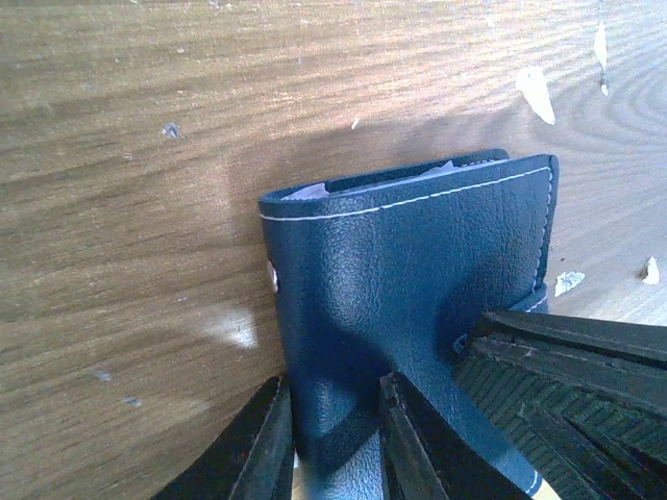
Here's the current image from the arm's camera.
(1) Tell me the distance between point (21, 314) and point (317, 98). Report lengths in mm. Roughly is fine. Spell it out.
Solution: Sixty-seven millimetres
(2) Could you estimate how far point (637, 133) is from the camera? Report lengths in mm. Roughly is fine. Spell it out.
Solution: One hundred fifty-three millimetres
(3) What distance is point (366, 90) from the camera at? Report lengths in mm. Roughly is fine. Spell it out.
Solution: Ninety-one millimetres
(4) Distance from camera to point (21, 314): does it exceed 30 millimetres? Write 1 for yes and 0 for no.
Solution: 1
(5) So how far away from us is point (125, 256) in this picture? Report lengths in mm. Roughly is fine. Spell it out.
Solution: Seventy-four millimetres
(6) What is the distance between point (21, 460) and point (637, 133), measured point to point? Report lengths in mm. Roughly is fine. Spell it out.
Solution: Two hundred six millimetres
